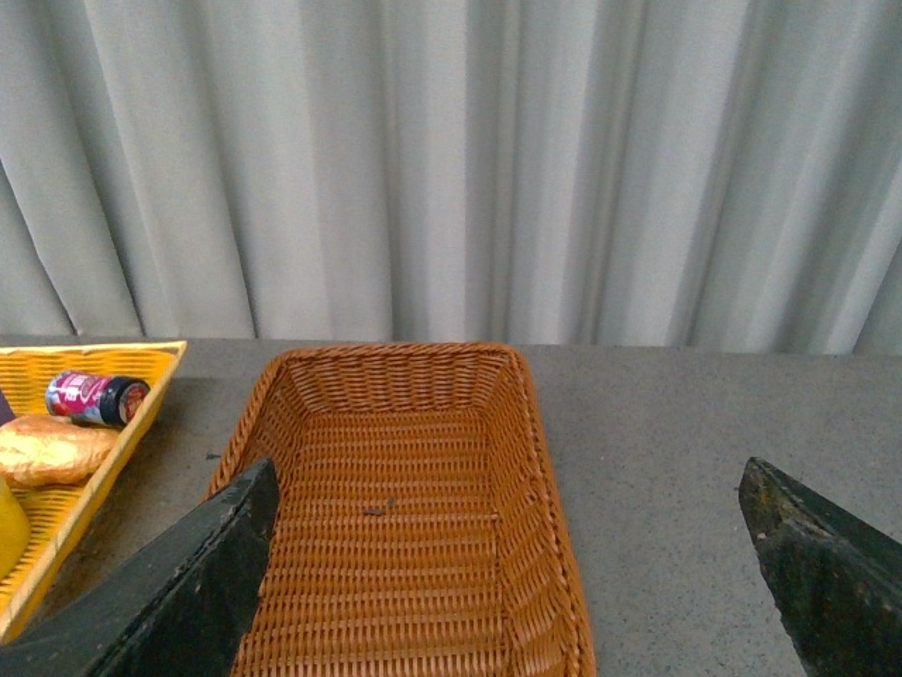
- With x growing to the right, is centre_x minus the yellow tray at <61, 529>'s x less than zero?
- no
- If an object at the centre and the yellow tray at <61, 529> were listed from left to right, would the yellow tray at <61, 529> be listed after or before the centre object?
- before
